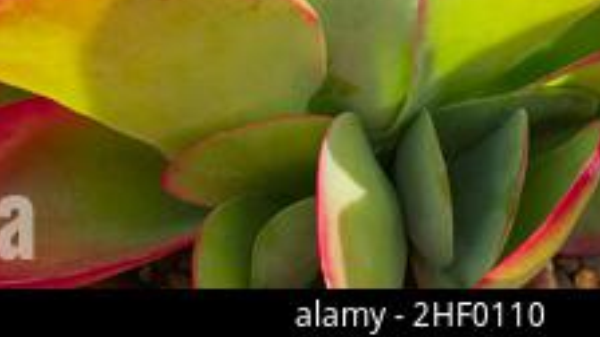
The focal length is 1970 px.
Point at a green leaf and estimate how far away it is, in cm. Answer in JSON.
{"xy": [486, 196], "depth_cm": 48.5}
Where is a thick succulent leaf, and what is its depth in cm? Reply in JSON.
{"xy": [116, 41], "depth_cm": 44.5}
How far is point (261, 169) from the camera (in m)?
0.495
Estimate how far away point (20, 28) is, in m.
0.434
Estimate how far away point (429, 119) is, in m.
0.496
